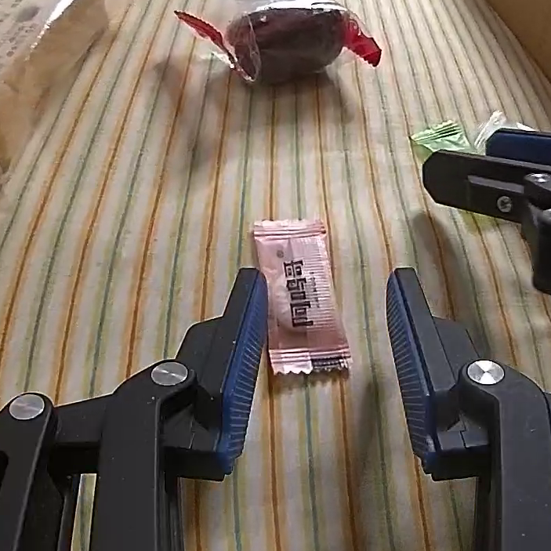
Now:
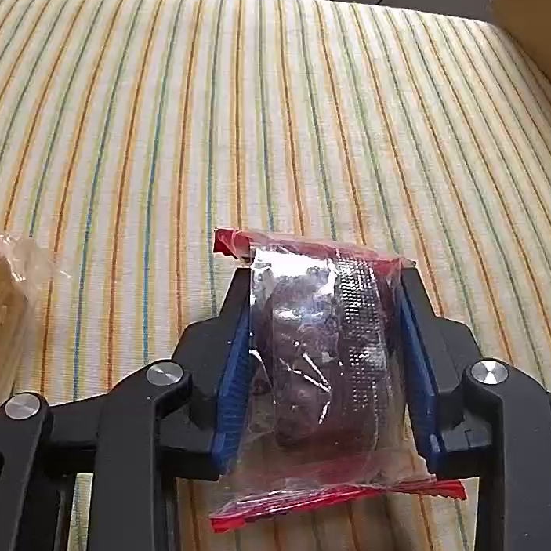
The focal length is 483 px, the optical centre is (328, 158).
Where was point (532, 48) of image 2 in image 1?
out of view
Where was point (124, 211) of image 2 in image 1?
out of view
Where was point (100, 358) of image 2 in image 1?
[145, 47]
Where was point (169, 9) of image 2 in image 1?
out of view
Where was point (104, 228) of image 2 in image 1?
[161, 1]
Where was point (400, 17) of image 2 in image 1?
out of view
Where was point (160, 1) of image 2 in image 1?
out of view
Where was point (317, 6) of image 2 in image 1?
out of view
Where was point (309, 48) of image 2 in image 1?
out of view
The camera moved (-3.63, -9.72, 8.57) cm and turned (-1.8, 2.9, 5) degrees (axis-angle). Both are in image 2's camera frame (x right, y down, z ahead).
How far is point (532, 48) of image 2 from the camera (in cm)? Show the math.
Match in image 1: out of view, so can't triangulate
Depth ≈ 23.7 cm
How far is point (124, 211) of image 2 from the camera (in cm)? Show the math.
Match in image 1: out of view, so can't triangulate
Depth ≈ 13.3 cm
